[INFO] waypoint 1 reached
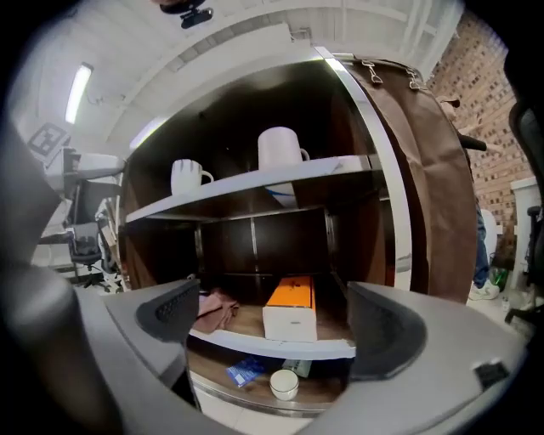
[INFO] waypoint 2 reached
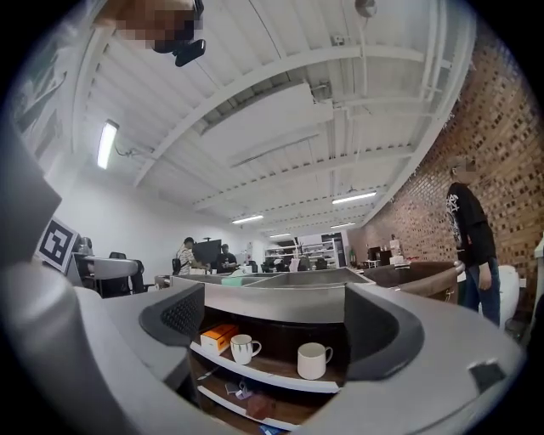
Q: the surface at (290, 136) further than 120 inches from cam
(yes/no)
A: No
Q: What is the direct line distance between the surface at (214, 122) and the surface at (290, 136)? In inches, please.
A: 39.5 inches
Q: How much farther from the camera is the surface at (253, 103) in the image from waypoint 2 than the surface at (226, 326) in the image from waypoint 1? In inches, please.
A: 32.7 inches
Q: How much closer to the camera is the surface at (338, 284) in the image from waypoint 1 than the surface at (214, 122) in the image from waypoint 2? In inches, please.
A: 36.3 inches
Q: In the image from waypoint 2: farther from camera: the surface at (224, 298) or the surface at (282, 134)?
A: The surface at (282, 134)
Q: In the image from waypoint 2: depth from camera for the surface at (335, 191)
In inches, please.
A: 143.8 inches
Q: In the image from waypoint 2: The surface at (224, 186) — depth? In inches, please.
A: 117.6 inches
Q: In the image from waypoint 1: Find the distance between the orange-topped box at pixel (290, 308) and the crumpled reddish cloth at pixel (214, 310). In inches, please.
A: 8.6 inches
